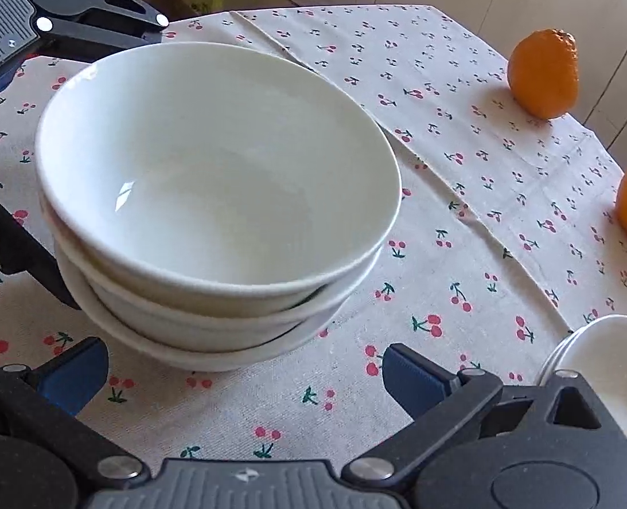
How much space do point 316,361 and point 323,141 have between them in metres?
0.091

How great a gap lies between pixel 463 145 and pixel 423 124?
36 millimetres

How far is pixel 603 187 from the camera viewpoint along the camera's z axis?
0.348 metres

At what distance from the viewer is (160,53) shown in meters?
0.135

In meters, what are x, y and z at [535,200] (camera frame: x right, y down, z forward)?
(0.171, -0.039, 0.294)

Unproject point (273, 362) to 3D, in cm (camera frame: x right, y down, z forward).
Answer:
(-1.6, 4.5, 17.5)

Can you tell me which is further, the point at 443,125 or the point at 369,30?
the point at 369,30

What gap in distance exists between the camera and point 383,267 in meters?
0.220

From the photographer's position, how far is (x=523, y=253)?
0.256 meters

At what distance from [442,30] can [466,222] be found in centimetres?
31.9

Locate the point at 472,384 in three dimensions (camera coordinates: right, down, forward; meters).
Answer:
(0.039, 0.031, 0.095)

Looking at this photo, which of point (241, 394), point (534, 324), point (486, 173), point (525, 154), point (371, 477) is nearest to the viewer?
point (371, 477)

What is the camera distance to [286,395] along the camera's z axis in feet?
0.550

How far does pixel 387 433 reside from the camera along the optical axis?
16.9 centimetres

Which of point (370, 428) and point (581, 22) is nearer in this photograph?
point (370, 428)

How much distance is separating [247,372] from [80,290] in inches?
3.12

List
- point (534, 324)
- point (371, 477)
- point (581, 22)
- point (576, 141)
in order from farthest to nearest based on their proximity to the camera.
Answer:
1. point (581, 22)
2. point (576, 141)
3. point (534, 324)
4. point (371, 477)

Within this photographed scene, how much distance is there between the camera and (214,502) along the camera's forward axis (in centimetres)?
4.7

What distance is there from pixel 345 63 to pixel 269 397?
280mm

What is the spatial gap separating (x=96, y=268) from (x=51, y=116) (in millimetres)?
49

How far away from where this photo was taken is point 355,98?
307 mm

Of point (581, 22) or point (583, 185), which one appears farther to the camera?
point (581, 22)

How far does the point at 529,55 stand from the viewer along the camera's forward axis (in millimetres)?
346
